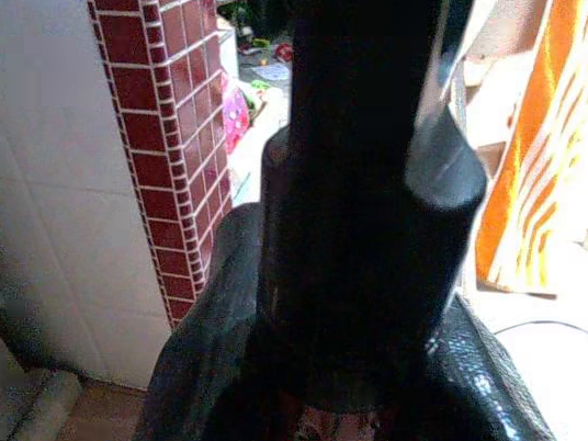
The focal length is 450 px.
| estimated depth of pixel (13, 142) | 56.5 centimeters |
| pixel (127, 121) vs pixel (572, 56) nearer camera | pixel (127, 121) |
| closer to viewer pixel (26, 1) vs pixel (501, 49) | pixel (26, 1) |
